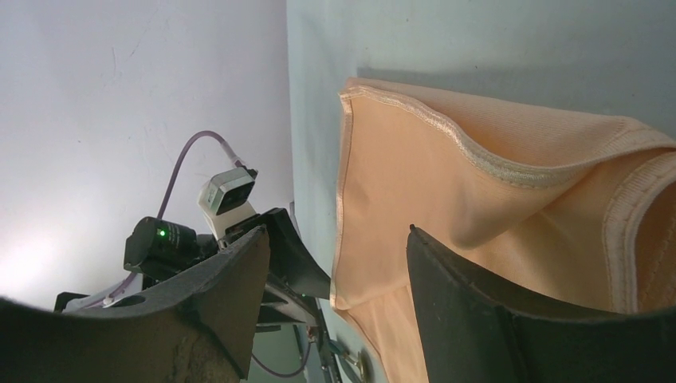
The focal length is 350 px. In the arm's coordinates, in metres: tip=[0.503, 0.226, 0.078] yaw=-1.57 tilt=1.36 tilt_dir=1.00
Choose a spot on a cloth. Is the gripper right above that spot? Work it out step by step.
Cloth: pixel (536, 185)
Where the gripper would land: (446, 218)
Error right in the image ~ 0.054 m
Error up in the image ~ 0.034 m
Image right, in the arm's axes = (cos(yaw), sin(yaw)) = (cos(-1.57), sin(-1.57)) = (0.001, -1.000)
Image up, in the arm's axes = (-sin(yaw), cos(yaw)) = (1.000, 0.001)
Move = error right * image right + error up * image up = 0.054 * (0.001, -1.000) + 0.034 * (1.000, 0.001) = (0.034, -0.054) m
Target = tip + move = (0.503, 0.226) + (0.034, -0.054) = (0.537, 0.172) m
Length of the move = sqrt(0.034**2 + (-0.054)**2) = 0.064 m
Lined up (within 0.02 m)? 0.064 >= 0.02, so no
